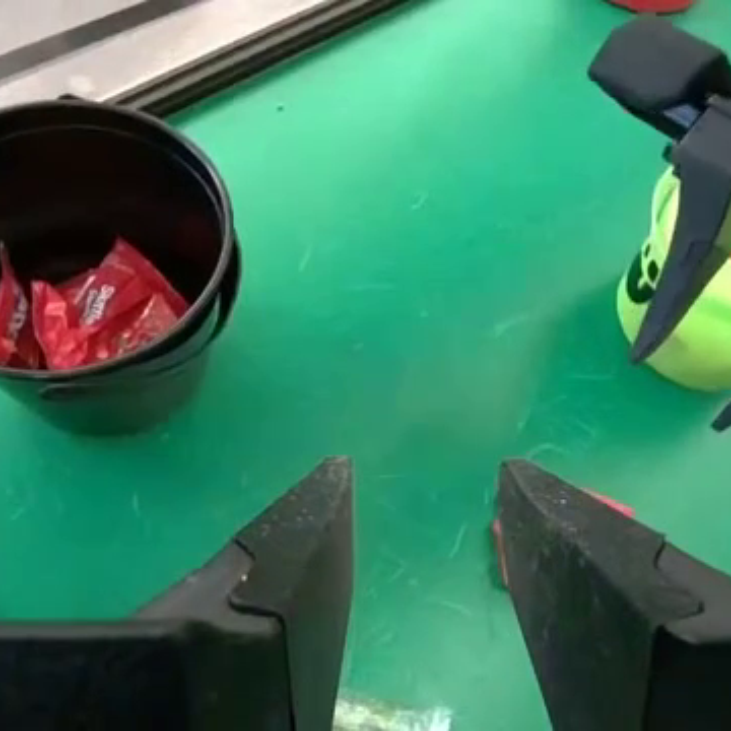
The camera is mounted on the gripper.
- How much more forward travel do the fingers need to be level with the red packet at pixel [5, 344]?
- 7.9 in.
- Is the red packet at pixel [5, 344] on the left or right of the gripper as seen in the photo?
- Left.
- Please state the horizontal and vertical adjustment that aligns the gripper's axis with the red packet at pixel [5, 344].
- Left: 7.3 in, down: 1.5 in.
